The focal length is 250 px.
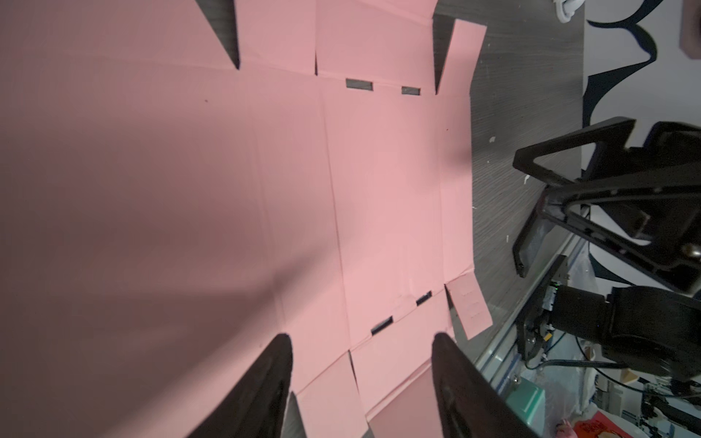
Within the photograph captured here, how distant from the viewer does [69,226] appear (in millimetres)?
78

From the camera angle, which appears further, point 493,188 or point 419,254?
point 493,188

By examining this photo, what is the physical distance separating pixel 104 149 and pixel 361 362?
0.16m

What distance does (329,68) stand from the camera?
0.13 metres

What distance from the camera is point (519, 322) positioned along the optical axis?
323mm

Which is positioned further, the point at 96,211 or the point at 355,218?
the point at 355,218

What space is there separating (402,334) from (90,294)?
0.17 m

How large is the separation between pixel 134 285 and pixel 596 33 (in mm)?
739

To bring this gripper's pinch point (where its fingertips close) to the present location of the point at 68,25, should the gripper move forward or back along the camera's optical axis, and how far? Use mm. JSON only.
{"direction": "back", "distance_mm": 20}

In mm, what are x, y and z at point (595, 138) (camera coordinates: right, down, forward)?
(182, -51, 189)

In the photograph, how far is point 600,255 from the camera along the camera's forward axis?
1.875ft

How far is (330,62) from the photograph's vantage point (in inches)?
5.12

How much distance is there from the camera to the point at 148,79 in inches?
3.40

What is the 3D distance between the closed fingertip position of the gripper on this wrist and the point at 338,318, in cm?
5.5

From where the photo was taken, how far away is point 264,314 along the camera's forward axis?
119 mm

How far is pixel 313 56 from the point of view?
0.12 metres

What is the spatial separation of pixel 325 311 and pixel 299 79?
0.384 ft

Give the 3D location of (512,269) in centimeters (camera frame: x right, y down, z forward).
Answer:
(19.2, 7.1, 30.7)

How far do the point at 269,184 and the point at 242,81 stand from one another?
43 millimetres

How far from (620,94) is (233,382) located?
717mm

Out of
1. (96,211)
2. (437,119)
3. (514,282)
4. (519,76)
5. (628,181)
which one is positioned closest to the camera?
(96,211)

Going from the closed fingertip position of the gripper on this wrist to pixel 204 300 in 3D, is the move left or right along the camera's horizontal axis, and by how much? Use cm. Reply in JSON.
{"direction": "left", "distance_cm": 6.4}

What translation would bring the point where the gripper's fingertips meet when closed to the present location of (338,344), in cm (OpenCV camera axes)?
(-1.2, 2.5, 5.4)

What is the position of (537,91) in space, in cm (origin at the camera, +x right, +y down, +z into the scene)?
(22.9, -14.1, 31.6)

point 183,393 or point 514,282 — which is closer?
point 183,393

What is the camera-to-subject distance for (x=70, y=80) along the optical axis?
0.248 feet

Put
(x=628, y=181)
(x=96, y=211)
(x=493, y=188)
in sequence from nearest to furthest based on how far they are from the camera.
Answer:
(x=96, y=211) → (x=628, y=181) → (x=493, y=188)
